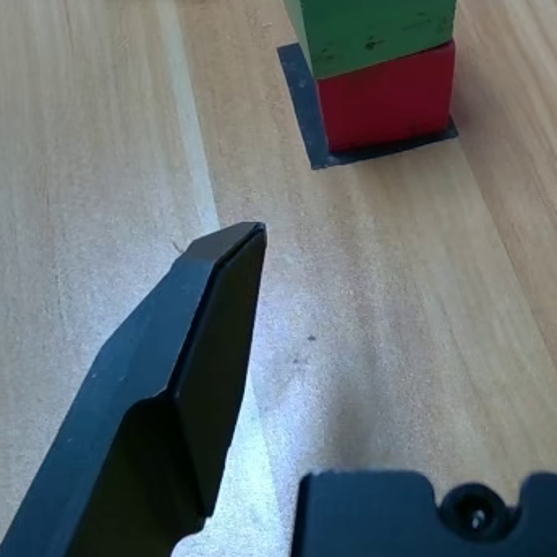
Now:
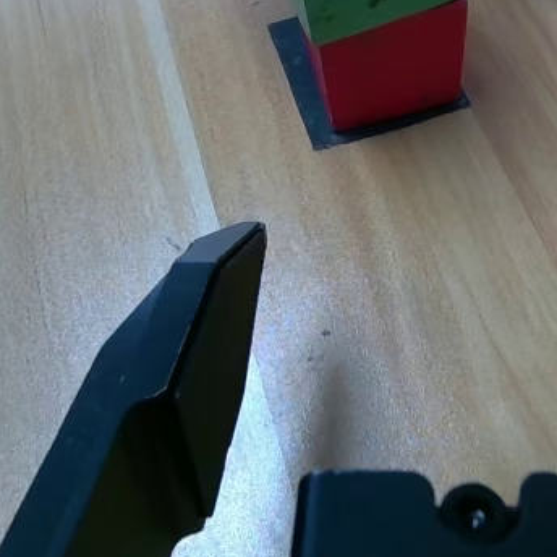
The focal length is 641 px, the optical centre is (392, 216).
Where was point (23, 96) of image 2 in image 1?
[49, 102]
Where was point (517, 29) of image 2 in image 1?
[507, 66]
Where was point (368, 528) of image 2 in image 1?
on the gripper
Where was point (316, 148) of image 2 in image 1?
[314, 167]
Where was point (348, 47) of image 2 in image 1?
[347, 82]
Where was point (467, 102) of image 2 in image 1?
[455, 133]
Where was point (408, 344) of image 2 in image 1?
[385, 353]
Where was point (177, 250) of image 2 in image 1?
[180, 252]
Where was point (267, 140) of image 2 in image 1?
[270, 157]
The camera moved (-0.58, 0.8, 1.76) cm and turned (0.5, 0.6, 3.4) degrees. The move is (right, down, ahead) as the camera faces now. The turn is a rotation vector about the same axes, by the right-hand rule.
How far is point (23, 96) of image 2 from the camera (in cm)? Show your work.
Same point in image 1: (49, 102)
Lens distortion: small
Without the rotation = (49, 102) rotated by (-0.5, -0.6, -3.4) degrees = (35, 128)
Disparity in y = 128 - 96 = 32 px
Pixels from centre = 128 - 216 = -88 px
Depth = (focal length * move down - pixels from centre * move ahead) / disparity = (641 * 0.8 - (-88) * 1.76) / 32 = (512.8 - (-154.88)) / 32 = 667.68 / 32 = 20.9 cm
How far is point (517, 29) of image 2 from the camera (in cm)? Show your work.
Same point in image 1: (507, 66)
Lens distortion: small
Without the rotation = (507, 66) rotated by (-0.5, -0.6, -3.4) degrees = (491, 66)
Disparity in y = 66 - 29 = 37 px
Pixels from centre = 66 - 216 = -150 px
Depth = (focal length * move down - pixels from centre * move ahead) / disparity = (641 * 0.8 - (-150) * 1.76) / 37 = (512.8 - (-264)) / 37 = 776.8 / 37 = 21.0 cm
